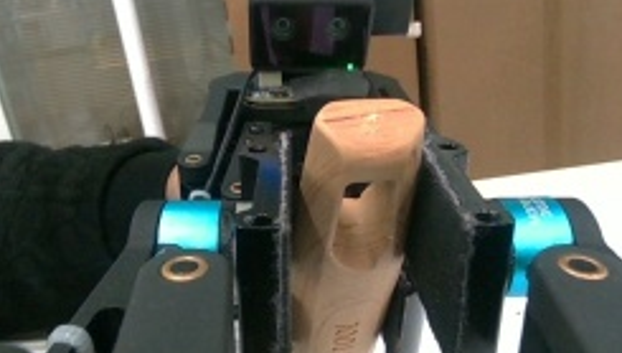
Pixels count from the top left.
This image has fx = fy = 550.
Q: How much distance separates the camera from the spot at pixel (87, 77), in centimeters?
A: About 222.8 cm from the camera.
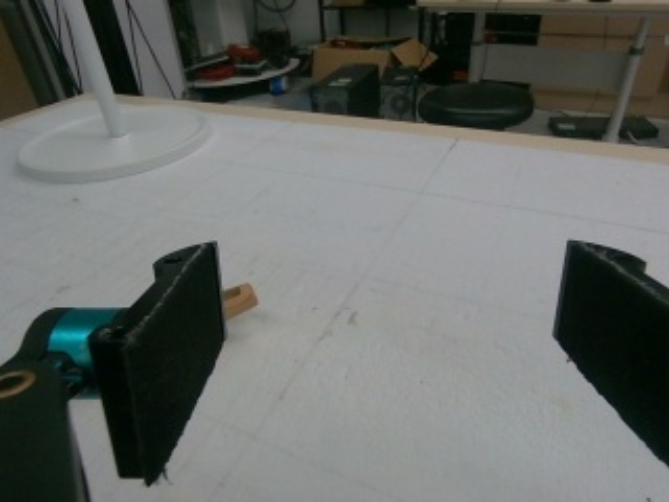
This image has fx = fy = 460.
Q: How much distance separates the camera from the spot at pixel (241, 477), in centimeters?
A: About 19.3 cm from the camera.
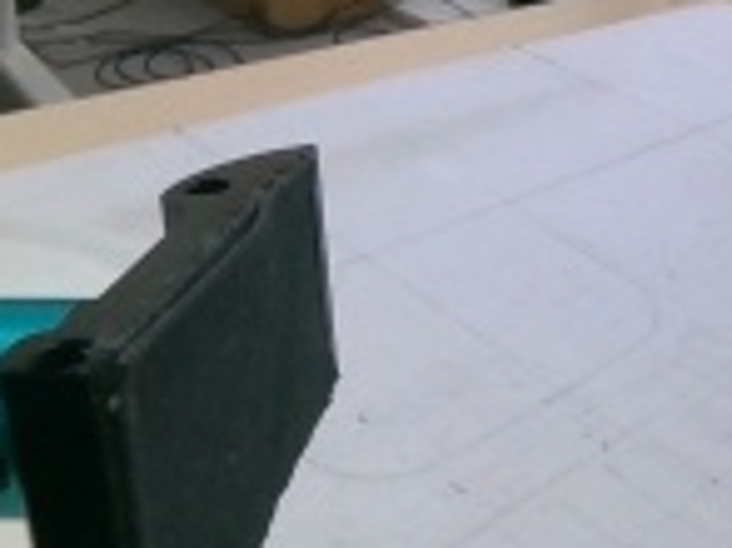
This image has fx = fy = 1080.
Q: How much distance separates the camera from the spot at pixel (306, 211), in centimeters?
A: About 9.7 cm from the camera.
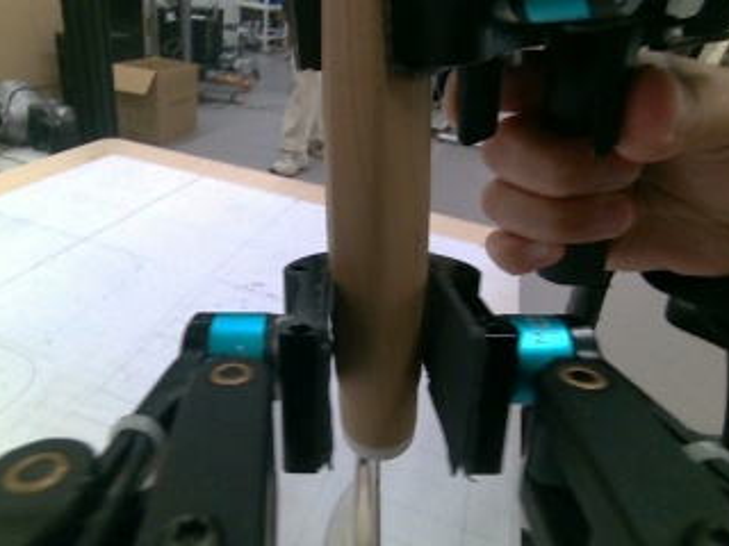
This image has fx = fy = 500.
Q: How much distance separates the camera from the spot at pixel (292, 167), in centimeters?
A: About 249.9 cm from the camera.
